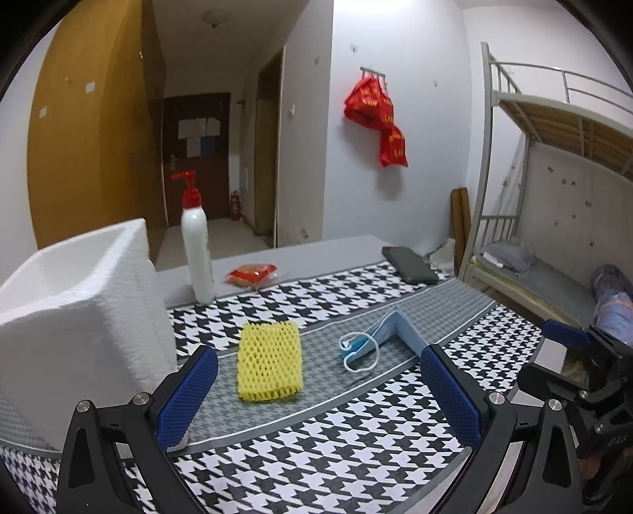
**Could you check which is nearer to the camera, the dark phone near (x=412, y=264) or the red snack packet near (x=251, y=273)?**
red snack packet

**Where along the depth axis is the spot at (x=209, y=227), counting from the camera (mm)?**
3197

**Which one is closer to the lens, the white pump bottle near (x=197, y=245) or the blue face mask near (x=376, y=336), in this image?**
blue face mask

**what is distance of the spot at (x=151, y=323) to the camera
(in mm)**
170

